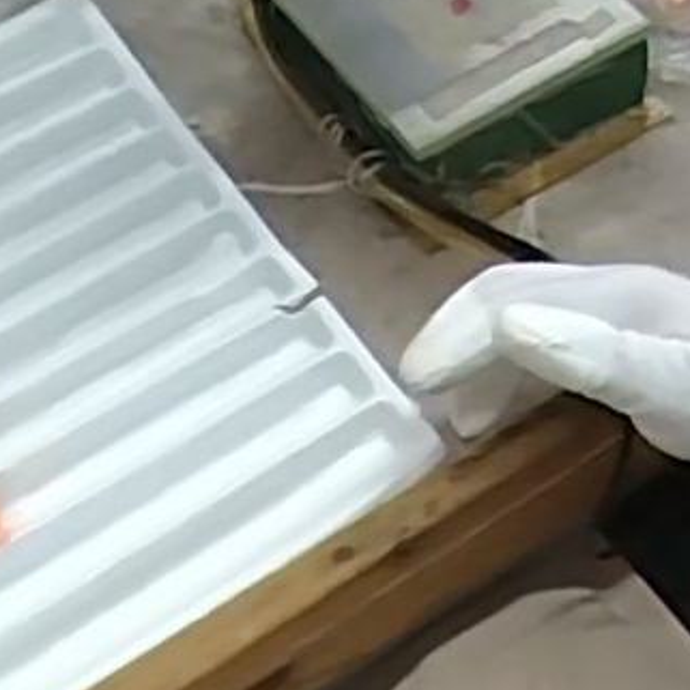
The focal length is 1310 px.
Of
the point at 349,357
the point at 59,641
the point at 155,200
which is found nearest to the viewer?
the point at 59,641

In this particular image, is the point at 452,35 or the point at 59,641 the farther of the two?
the point at 452,35

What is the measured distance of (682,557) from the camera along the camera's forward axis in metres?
0.813

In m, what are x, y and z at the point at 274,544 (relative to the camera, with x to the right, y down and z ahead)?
(-0.026, 0.074, 0.487)

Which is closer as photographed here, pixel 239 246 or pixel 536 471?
pixel 536 471

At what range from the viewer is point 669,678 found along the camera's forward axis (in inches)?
22.44

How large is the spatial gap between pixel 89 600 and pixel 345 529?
0.318ft

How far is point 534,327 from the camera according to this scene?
0.402 metres

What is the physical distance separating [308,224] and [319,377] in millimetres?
86

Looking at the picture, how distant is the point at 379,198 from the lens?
564mm

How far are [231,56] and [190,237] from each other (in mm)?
115

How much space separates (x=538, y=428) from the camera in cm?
48.4

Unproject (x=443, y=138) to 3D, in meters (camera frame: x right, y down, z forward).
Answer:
(0.041, -0.085, 0.543)

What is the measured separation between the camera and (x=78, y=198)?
23.15 inches

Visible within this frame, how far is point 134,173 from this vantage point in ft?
1.931

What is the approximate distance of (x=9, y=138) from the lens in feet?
1.986

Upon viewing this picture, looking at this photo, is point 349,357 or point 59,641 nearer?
point 59,641

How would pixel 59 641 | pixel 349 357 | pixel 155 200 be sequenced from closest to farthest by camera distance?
pixel 59 641
pixel 349 357
pixel 155 200

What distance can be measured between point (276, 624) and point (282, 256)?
0.168 meters

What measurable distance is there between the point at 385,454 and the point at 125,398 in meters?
0.108

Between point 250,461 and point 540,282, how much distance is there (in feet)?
0.459

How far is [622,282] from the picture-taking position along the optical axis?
434mm

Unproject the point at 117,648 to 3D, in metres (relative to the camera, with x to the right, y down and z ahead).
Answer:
(-0.081, 0.109, 0.472)
